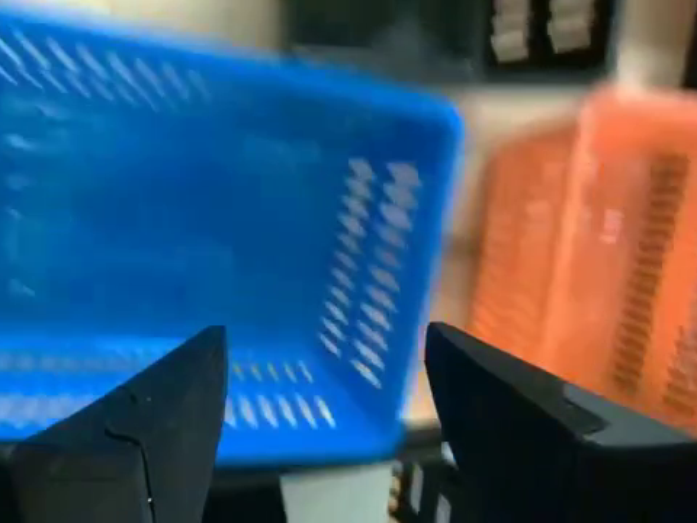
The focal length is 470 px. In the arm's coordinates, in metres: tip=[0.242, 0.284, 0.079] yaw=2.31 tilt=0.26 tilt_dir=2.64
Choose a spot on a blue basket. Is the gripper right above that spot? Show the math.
Blue basket: at (156, 247)
Spot straight below the gripper: (263, 250)
Error right in the image ≈ -0.043 m
Error up in the image ≈ 0.004 m
Image right, in the arm's axes = (cos(yaw), sin(yaw)) = (cos(2.31), sin(2.31)) = (-0.674, 0.739)
Image up, in the arm's axes = (-sin(yaw), cos(yaw)) = (-0.739, -0.674)
Move = error right * image right + error up * image up = -0.043 * (-0.674, 0.739) + 0.004 * (-0.739, -0.674) = (0.026, -0.034) m
Goal = tip + move = (0.242, 0.284) + (0.026, -0.034) = (0.268, 0.250) m
Length of the move = sqrt(0.026^2 + (-0.034)^2) = 0.043 m
Lined up (within 0.02 m)? 0.043 >= 0.02, so no
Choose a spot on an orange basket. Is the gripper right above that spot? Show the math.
Orange basket: at (591, 276)
Spot straight below the gripper: (263, 250)
Error right in the image ≈ 0.169 m
Error up in the image ≈ -0.024 m
Image right, in the arm's axes = (cos(yaw), sin(yaw)) = (cos(2.31), sin(2.31)) = (-0.674, 0.739)
Image up, in the arm's axes = (-sin(yaw), cos(yaw)) = (-0.739, -0.674)
Move = error right * image right + error up * image up = 0.169 * (-0.674, 0.739) + (-0.024) * (-0.739, -0.674) = (-0.096, 0.141) m
Goal = tip + move = (0.242, 0.284) + (-0.096, 0.141) = (0.146, 0.425) m
Length of the move = sqrt((-0.096)^2 + 0.141^2) = 0.171 m
Lined up (within 0.02 m)? 0.171 >= 0.02, so no
